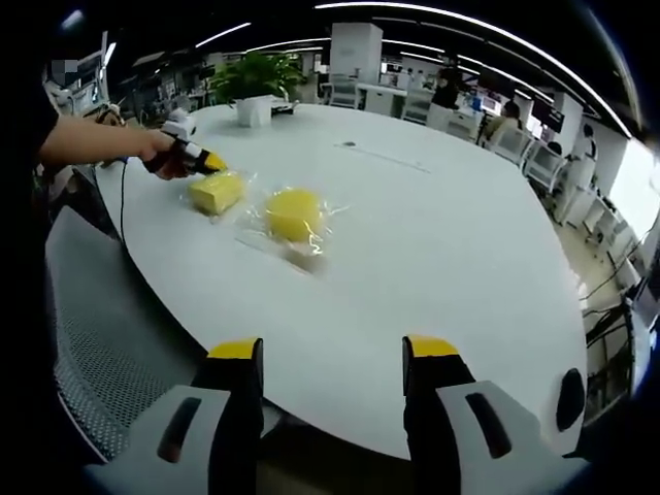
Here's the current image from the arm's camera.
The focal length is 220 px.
Query: With only the camera's flash as light, would the round yellow block at x=292, y=210 receive more flash light than the potted plant?
Result: yes
Query: If the items were listed from top to bottom as they appear in the image, would the potted plant come before the round yellow block at x=292, y=210?
Result: yes
Query: Suppose a sound pulse were emitted from the camera. Which would it hit sooner, the potted plant or the round yellow block at x=292, y=210?
Result: the round yellow block
Query: A scan reads the image's pixels row by row starting from the bottom. Which does it reach first, the square yellow silicone block at x=213, y=193 or the potted plant?
Result: the square yellow silicone block
